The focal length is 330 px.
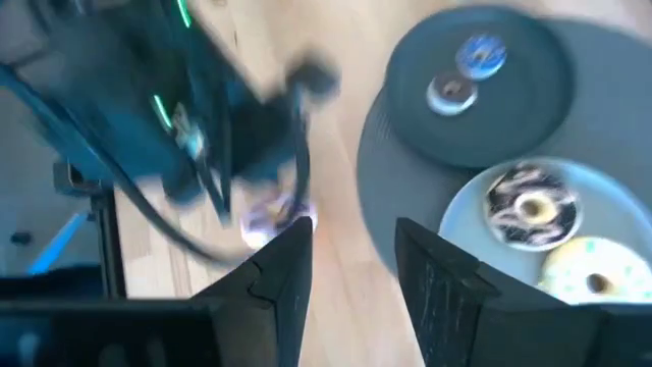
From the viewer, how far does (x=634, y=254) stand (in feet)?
0.947

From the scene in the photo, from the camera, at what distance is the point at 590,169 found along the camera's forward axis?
1.102ft

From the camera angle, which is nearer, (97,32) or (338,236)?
(97,32)

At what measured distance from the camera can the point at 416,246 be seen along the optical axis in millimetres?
85

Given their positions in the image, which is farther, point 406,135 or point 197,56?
point 406,135

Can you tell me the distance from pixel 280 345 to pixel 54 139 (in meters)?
0.175

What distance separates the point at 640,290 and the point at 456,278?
1.087ft

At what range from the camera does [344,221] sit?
0.386 metres

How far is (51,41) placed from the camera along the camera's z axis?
154 mm

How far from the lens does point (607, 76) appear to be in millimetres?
356

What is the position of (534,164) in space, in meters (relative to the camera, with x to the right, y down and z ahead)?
(0.213, -0.020, 0.331)

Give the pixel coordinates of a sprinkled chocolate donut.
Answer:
(530, 208)

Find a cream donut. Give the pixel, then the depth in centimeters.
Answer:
(591, 269), 29.1 centimeters

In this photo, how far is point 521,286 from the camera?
0.063 m

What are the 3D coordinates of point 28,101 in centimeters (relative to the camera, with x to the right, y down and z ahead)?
(-13.6, -3.8, 14.9)

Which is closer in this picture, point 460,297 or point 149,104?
point 460,297

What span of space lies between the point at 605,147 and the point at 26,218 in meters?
2.099

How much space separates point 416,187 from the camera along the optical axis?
376 millimetres

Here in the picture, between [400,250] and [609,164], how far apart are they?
0.365m
